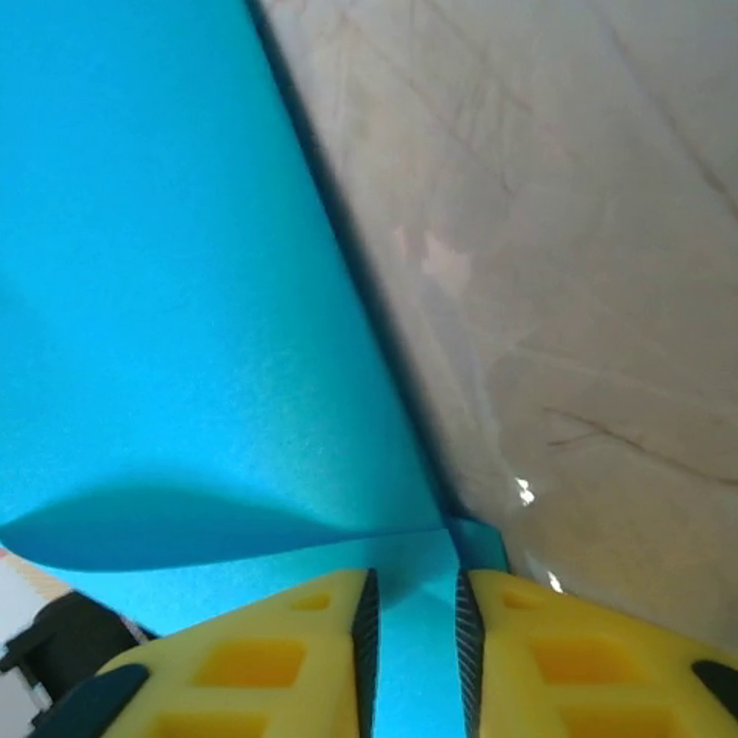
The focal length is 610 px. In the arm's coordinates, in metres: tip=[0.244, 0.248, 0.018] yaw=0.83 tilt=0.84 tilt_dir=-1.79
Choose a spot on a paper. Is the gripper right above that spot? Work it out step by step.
Paper: at (154, 308)
Spot straight below the gripper: (423, 592)
Gap right in the image ≈ -0.049 m
Gap up in the image ≈ 0.034 m
Image right, in the arm's axes = (cos(yaw), sin(yaw)) = (cos(0.83), sin(0.83)) = (0.675, 0.738)
Image up, in the arm's axes = (-sin(yaw), cos(yaw)) = (-0.738, 0.675)
Move = gap right × image right + gap up × image up = -0.049 × (0.675, 0.738) + 0.034 × (-0.738, 0.675) = (-0.058, -0.013) m
Goal = tip + move = (0.244, 0.248) + (-0.058, -0.013) = (0.186, 0.235) m
Distance to move = √((-0.058)² + (-0.013)²) = 0.059 m
Lined up (within 0.02 m)? 0.059 ≥ 0.02, so no
